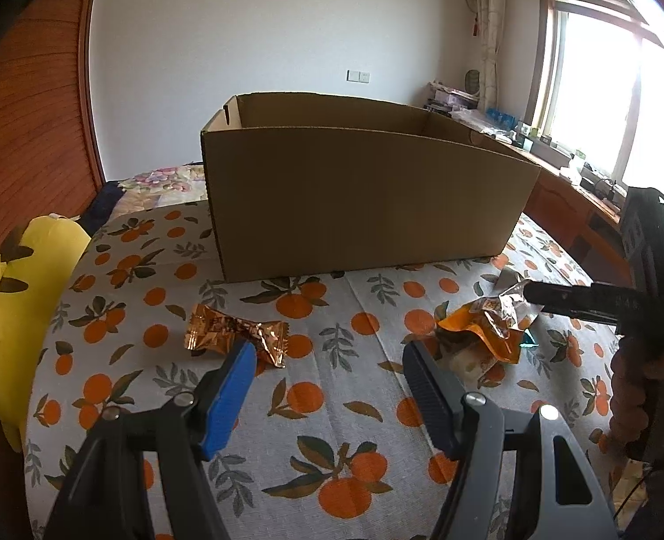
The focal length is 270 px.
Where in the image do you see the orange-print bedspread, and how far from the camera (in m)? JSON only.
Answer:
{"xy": [332, 423], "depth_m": 0.137}

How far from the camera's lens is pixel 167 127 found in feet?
4.735

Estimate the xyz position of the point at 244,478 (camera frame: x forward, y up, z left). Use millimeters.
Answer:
(106, -109, 46)

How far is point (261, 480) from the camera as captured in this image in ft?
0.350

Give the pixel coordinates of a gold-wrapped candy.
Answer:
(235, 332)

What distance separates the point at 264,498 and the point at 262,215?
0.172 meters

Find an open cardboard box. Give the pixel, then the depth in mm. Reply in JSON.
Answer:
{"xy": [368, 202], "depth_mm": 189}

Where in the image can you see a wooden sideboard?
(571, 202)

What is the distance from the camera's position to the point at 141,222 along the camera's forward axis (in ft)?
0.884

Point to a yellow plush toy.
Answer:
[18,300]

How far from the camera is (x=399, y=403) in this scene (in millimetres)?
150

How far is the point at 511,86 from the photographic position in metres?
1.332

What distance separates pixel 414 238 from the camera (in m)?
0.228

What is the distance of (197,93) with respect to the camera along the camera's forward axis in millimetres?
1367

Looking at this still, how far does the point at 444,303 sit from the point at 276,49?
6.310 ft

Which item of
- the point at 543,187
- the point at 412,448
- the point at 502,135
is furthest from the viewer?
the point at 502,135

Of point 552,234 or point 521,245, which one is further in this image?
point 552,234

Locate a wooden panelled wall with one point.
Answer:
(36,113)

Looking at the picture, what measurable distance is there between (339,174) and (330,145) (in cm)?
2.2

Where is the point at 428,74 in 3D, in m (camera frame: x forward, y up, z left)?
(1.690, 1.595, -0.785)

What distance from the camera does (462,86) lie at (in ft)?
5.906

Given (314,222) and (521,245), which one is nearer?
(314,222)

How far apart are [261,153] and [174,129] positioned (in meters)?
1.923
